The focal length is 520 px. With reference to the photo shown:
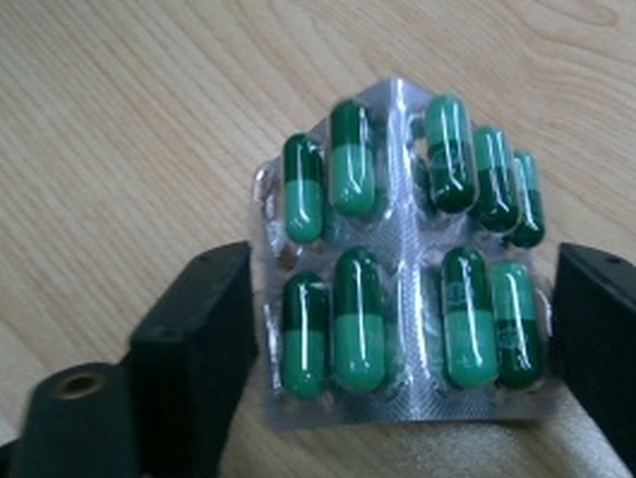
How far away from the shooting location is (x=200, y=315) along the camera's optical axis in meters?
0.07

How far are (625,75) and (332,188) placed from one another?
90mm

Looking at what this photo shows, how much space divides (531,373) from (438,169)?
35 mm

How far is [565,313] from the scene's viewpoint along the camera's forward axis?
0.270 feet

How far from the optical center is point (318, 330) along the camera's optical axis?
81 millimetres

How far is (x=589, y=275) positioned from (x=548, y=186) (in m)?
0.04

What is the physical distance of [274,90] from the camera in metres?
0.13

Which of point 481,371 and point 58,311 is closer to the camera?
point 481,371

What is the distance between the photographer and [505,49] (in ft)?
0.43

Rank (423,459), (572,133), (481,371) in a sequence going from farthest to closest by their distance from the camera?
(572,133) → (423,459) → (481,371)

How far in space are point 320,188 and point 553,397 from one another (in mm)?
59

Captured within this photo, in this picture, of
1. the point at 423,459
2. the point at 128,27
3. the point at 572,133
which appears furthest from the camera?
the point at 128,27

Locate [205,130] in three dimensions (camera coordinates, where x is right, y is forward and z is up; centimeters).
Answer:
(-2.7, 12.8, 2.6)

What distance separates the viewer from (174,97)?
13.2 cm

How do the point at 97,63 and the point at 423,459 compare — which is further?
the point at 97,63

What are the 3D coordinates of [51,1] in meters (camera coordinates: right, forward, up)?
(-0.071, 0.147, 0.064)

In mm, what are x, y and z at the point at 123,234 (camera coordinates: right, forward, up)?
(-43, 120, 1)

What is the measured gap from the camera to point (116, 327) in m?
0.11

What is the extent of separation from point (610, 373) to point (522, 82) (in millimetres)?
81

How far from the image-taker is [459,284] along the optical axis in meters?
0.08

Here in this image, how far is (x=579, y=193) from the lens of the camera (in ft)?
0.38

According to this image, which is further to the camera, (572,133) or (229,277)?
(572,133)
